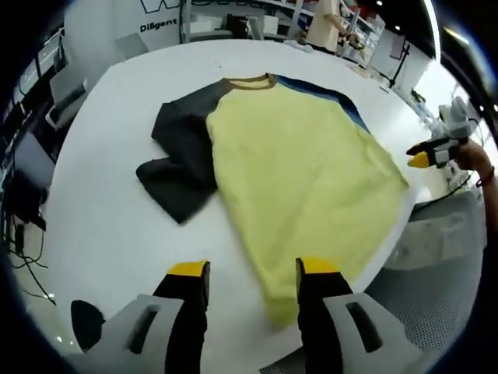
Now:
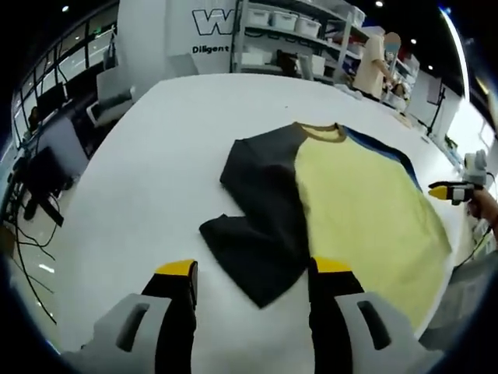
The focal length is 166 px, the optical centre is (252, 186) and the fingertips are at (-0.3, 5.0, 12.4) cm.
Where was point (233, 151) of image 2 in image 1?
[160, 112]
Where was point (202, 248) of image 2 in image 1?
[140, 190]
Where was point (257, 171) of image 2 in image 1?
[180, 123]
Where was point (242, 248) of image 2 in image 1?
[164, 179]
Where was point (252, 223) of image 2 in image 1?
[172, 160]
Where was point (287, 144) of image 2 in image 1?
[211, 97]
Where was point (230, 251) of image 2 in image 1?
[157, 184]
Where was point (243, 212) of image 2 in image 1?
[167, 154]
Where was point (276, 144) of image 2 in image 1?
[200, 99]
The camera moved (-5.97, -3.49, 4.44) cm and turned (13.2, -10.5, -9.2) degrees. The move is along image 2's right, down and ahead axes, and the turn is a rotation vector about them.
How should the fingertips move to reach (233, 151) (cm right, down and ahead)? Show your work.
In image 1: (160, 112)
Lens distortion: too large to triangulate
Depth by eye ~ 21.7 cm
Right of the camera ~ -2.6 cm
Down from the camera ~ -4.7 cm
From the fingertips = (right, down, depth) - fingertips = (-2.6, -4.7, 21.7) - (-0.3, 5.0, 12.4) = (-2.3, -9.7, 9.3) cm
Would closing now pinch that exact spot? no
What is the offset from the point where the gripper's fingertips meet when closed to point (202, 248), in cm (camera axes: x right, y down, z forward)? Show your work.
In image 1: (140, 190)
Lens distortion: too large to triangulate
Depth by eye ~ 14.6 cm
Right of the camera ~ -4.8 cm
Down from the camera ~ 5.9 cm
From the fingertips = (right, down, depth) - fingertips = (-4.8, 5.9, 14.6) - (-0.3, 5.0, 12.4) = (-4.5, 0.9, 2.2) cm
Would closing now pinch that exact spot? no
